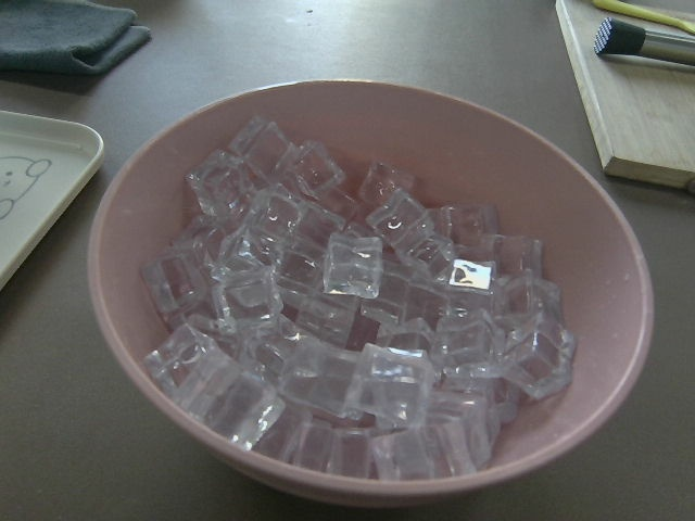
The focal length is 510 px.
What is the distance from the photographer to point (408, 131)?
10.45 inches

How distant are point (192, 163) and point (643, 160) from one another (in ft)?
1.065

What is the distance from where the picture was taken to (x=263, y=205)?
9.40 inches

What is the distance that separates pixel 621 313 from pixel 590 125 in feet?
0.963

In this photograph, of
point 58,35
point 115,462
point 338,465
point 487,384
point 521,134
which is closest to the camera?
point 338,465

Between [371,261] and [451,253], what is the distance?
0.039 m

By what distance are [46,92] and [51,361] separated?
0.256m

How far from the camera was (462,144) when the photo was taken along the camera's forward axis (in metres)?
0.260

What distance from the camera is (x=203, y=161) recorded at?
0.235 meters

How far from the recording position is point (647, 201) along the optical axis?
14.46 inches

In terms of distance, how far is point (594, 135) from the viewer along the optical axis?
413mm

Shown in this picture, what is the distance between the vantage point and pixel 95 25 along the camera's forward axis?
1.499 feet

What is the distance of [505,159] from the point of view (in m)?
0.250

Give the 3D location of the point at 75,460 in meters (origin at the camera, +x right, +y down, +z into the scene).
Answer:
(-0.117, 0.084, 0.215)

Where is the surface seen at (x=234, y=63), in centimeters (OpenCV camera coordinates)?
(-10.2, -17.9, 45.1)

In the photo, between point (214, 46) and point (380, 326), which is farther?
point (214, 46)

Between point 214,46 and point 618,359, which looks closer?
point 618,359

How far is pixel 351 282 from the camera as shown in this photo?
0.766 feet

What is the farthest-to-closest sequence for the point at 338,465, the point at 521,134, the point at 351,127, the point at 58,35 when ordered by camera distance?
1. the point at 58,35
2. the point at 351,127
3. the point at 521,134
4. the point at 338,465

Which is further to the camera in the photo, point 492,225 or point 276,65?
point 276,65

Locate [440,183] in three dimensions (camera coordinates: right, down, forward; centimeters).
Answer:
(5.0, -4.3, 27.4)

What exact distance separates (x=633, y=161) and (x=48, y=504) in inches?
16.16
